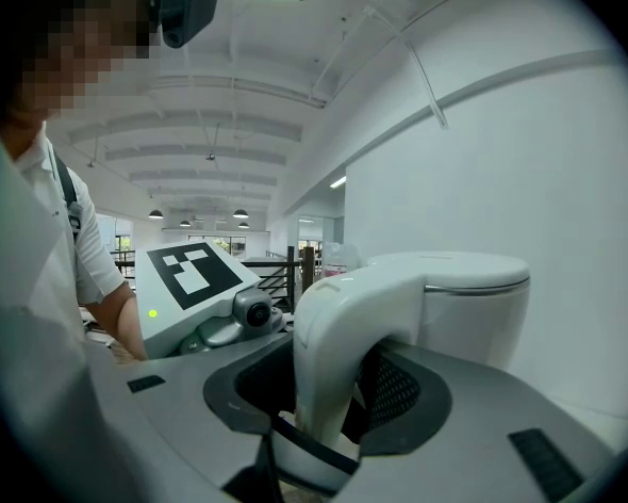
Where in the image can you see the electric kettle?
(451, 302)

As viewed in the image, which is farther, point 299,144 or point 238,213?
point 238,213

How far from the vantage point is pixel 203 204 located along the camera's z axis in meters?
4.810

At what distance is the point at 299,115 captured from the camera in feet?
7.617

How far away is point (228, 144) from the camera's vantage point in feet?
10.273

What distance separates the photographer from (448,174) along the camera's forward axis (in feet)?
2.010

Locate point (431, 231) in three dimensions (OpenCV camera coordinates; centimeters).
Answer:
(62.1, -10.8, 72.2)

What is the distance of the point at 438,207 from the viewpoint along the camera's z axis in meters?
0.684

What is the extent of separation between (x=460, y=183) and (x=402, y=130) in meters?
0.591

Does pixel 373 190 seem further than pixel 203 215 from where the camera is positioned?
No

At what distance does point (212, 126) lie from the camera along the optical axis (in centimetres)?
229.1

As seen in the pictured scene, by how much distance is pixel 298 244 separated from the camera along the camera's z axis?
472.0cm

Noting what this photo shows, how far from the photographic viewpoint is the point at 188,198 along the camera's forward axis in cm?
470.6

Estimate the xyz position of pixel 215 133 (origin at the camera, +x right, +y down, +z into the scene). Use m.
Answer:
(-2.022, -2.370, 2.568)

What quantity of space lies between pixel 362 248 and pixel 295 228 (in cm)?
353.2

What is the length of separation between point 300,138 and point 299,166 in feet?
2.218

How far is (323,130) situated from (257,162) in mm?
2611

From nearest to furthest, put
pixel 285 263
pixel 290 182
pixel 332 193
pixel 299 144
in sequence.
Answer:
pixel 285 263 → pixel 299 144 → pixel 290 182 → pixel 332 193
